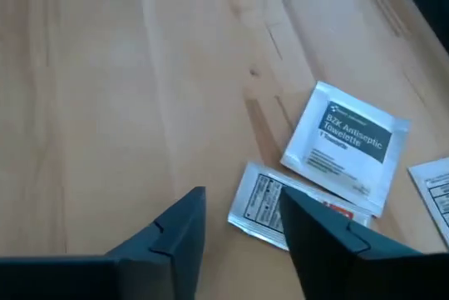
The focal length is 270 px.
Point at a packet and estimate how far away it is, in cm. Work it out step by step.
Location: (345, 141)
Edge pixels: (297, 124), (395, 171)
Size in pixels = √((395 − 297)² + (171 − 124)²) = 109 px
True size ≈ 5.5 cm
Distance = focal length × true size ÷ size in pixels = 270 × 5.5 ÷ 109 = 13.6 cm
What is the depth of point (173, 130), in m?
0.135
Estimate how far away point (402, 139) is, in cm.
14.3
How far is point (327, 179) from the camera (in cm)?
13.2
